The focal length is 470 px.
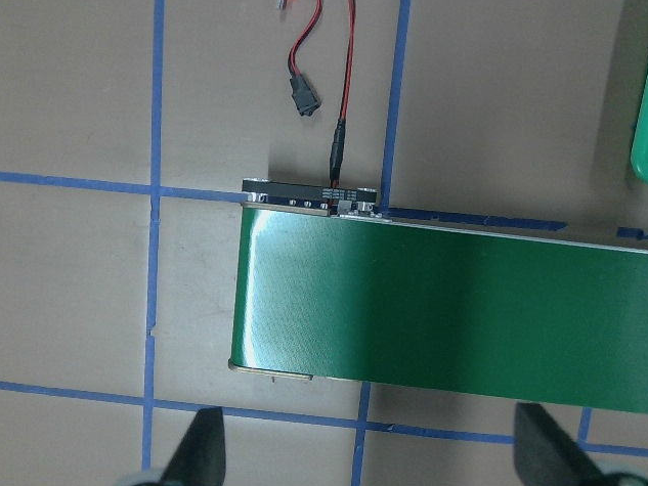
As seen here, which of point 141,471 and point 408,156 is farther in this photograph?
point 141,471

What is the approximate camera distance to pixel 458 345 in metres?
0.429

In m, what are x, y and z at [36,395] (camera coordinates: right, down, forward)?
(-0.329, 0.174, 0.543)

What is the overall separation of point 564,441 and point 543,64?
0.433 metres

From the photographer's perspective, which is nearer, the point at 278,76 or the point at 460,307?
the point at 460,307

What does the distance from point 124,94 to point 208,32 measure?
0.350ft

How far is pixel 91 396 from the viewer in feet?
1.768

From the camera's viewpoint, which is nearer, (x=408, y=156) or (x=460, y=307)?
(x=460, y=307)

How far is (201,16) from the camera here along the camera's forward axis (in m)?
0.470

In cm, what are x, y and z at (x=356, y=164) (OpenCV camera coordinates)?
(3.3, -8.0, 48.2)

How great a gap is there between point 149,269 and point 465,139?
1.166ft

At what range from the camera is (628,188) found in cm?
47.0

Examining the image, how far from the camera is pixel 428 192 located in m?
0.482

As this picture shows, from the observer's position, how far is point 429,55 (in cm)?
46.3

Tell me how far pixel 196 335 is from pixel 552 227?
1.284 feet

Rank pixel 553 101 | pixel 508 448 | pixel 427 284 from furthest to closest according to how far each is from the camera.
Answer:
1. pixel 508 448
2. pixel 553 101
3. pixel 427 284

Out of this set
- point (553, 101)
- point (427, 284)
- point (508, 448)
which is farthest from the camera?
point (508, 448)

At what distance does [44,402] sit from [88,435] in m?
0.062

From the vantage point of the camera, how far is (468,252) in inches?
16.46

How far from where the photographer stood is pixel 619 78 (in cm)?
45.5

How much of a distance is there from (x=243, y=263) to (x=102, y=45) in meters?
0.268

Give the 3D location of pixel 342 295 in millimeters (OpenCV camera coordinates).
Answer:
(17, 47, 429)

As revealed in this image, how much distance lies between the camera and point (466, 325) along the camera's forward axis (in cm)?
42.7
